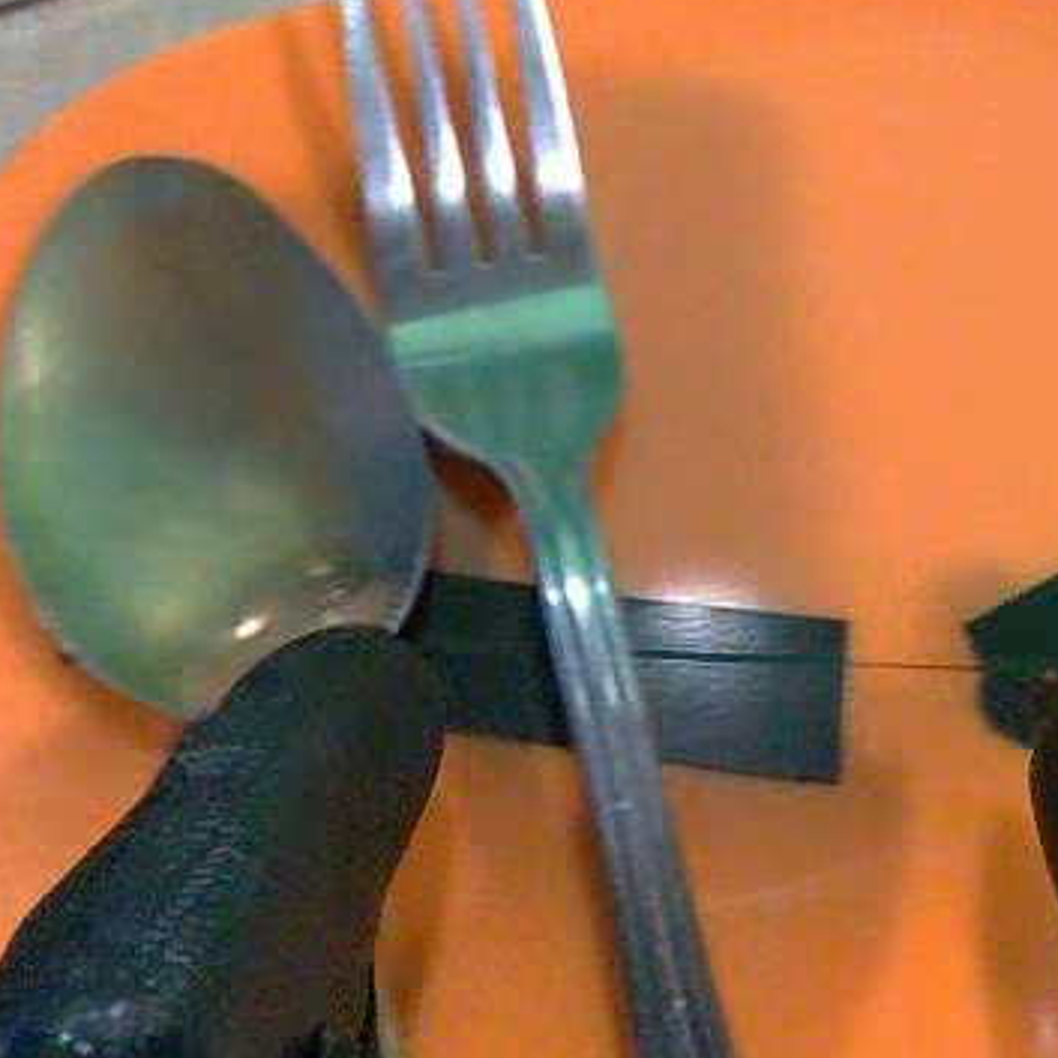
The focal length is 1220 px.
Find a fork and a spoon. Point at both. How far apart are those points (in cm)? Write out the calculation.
Fork: pixel (505, 343), depth ≈ 13.7 cm
Spoon: pixel (211, 457), depth ≈ 12.6 cm
Difference across the image ≈ 3.3 cm
Depth difference = 13.7 − 12.6 = 1.1 cm
Distance = √(difference across the image² + depth difference²) = √(3.3² + 1.1²) = 3.5 cm
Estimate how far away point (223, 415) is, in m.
0.127
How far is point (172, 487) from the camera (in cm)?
12.4
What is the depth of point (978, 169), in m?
0.154
